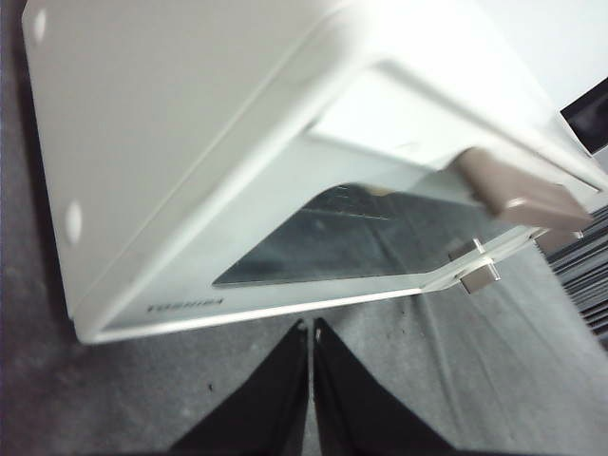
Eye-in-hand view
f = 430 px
Let me know whether the spot at pixel (166, 45) is farther from the camera than 27 centimetres. Answer: no
is the spot at pixel (274, 59) nearer to camera compared to the spot at pixel (534, 319) Answer: yes
Given the spot at pixel (89, 109) and the spot at pixel (92, 356), return the one farther from the camera. Answer: Of the spot at pixel (89, 109) and the spot at pixel (92, 356), the camera is farther from the spot at pixel (92, 356).
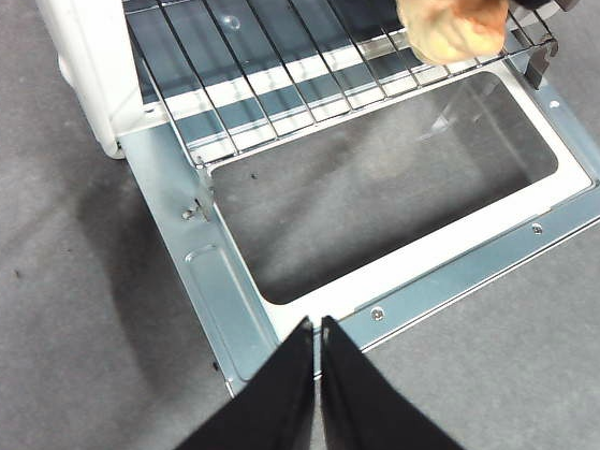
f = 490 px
Let me know whether the spot at pixel (48, 205) is farther from the camera than 70 centimetres. Answer: no
is the spot at pixel (327, 163) nearer to camera compared to the spot at pixel (354, 318) Answer: no
Given the spot at pixel (232, 207) and the spot at pixel (121, 142), return the one farther from the camera. Answer: Of the spot at pixel (232, 207) and the spot at pixel (121, 142), the camera is farther from the spot at pixel (232, 207).
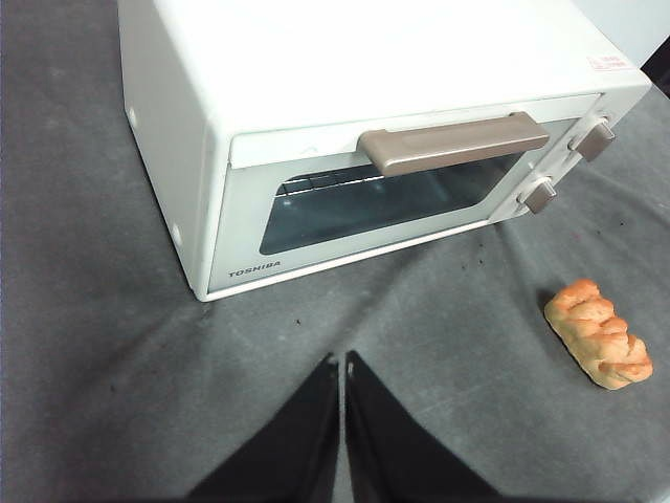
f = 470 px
Let me know whether the spot at pixel (156, 39) is farther from the camera than 20 centimetres. Answer: yes
is the spot at pixel (147, 253) nearer to camera compared to the spot at pixel (450, 91) Answer: no
Given the spot at pixel (470, 95) and the spot at pixel (75, 66), return the one farther from the camera. Answer: Of the spot at pixel (470, 95) and the spot at pixel (75, 66), the camera is farther from the spot at pixel (75, 66).
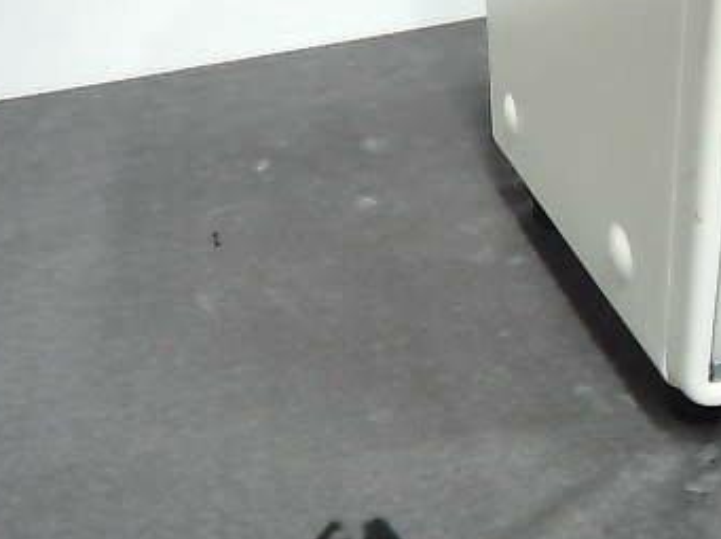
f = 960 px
Let me know whether the spot at pixel (459, 121) is farther from the camera than 26 centimetres. Answer: yes
is the spot at pixel (231, 242) nearer to camera compared to the spot at pixel (225, 66) Answer: yes
Given the spot at pixel (478, 34) and the spot at pixel (650, 309), return the one farther from the camera. Answer: Of the spot at pixel (478, 34) and the spot at pixel (650, 309), the camera is farther from the spot at pixel (478, 34).
